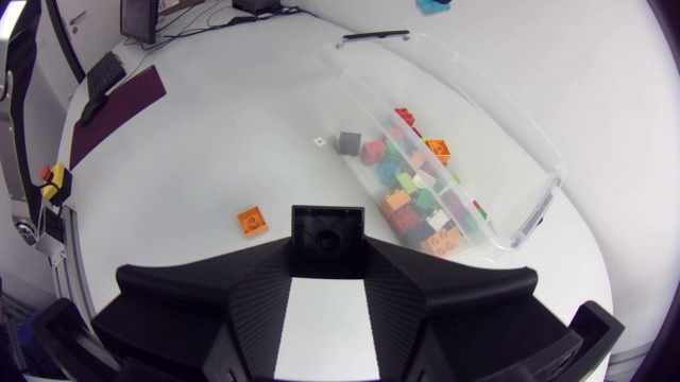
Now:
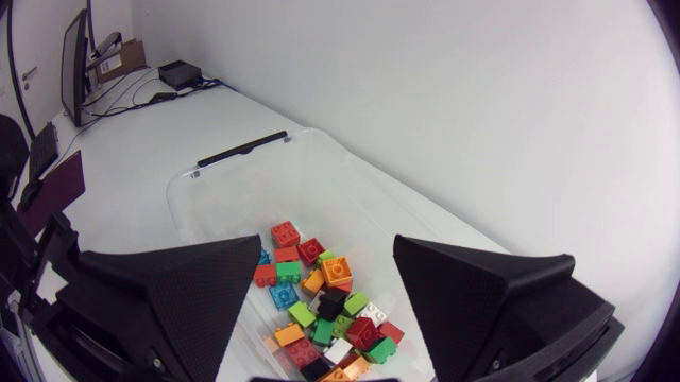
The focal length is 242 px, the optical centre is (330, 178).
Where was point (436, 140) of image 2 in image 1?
[506, 73]
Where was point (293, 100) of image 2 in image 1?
[379, 26]
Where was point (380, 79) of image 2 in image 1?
[463, 15]
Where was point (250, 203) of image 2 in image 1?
[372, 83]
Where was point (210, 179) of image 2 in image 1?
[351, 52]
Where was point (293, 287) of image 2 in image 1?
[398, 164]
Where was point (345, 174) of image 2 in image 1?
[453, 68]
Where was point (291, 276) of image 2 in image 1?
[396, 154]
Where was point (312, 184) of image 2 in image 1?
[421, 77]
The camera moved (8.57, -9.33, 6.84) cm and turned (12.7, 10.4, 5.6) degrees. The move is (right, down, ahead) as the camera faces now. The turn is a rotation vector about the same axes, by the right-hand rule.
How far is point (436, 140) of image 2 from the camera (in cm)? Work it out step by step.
Same point in image 1: (506, 73)
Lens distortion: too large to triangulate
Estimated depth ≈ 42.3 cm
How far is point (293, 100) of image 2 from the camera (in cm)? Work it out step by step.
Same point in image 1: (379, 26)
Lens distortion: too large to triangulate
Estimated depth ≈ 60.7 cm
